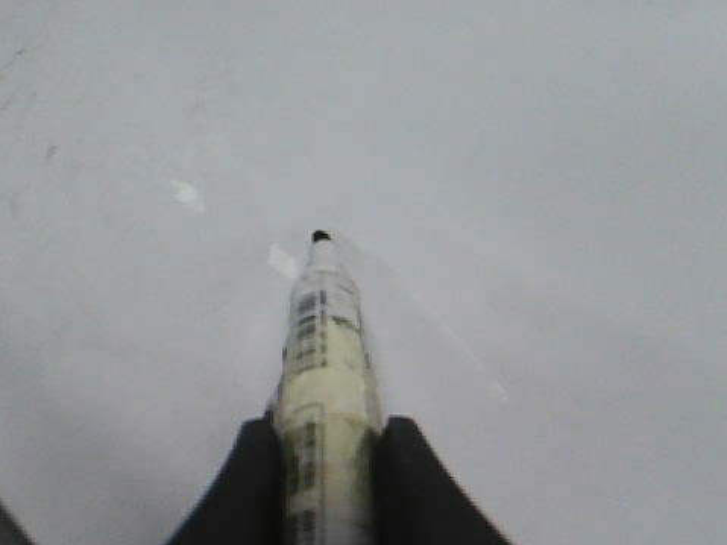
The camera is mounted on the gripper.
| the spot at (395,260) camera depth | 18.3 cm. |
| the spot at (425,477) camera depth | 9.4 cm. |
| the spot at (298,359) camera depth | 12.0 cm. |
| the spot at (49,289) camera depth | 22.7 cm. |
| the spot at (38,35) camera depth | 24.3 cm. |
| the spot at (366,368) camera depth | 17.2 cm. |
